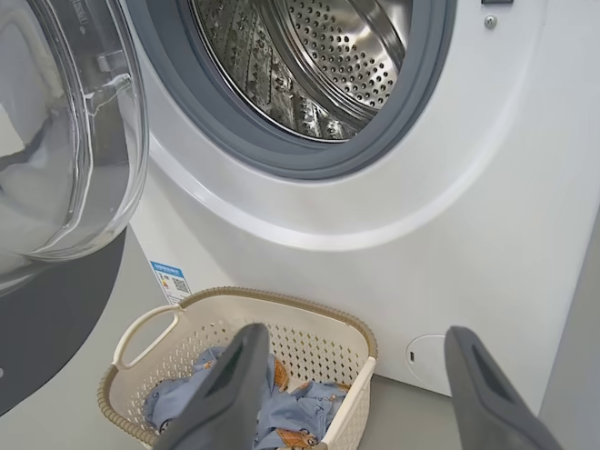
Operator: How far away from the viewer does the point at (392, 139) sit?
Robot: Its depth is about 0.40 metres.
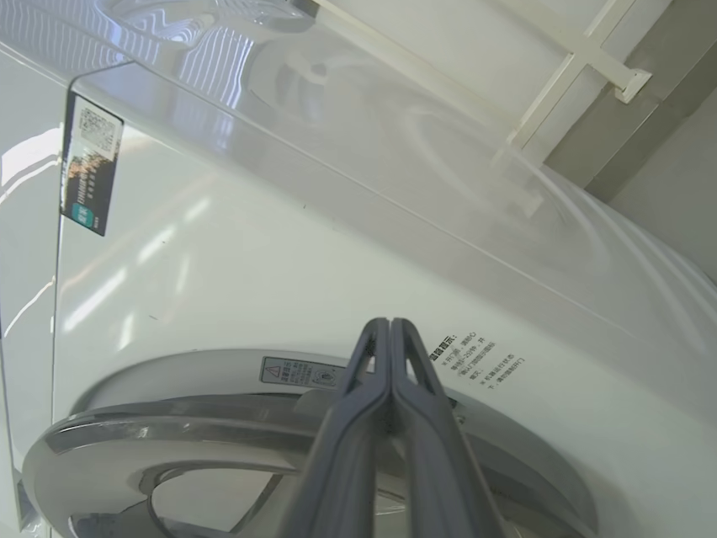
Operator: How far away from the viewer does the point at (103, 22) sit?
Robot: Its depth is about 0.28 metres.
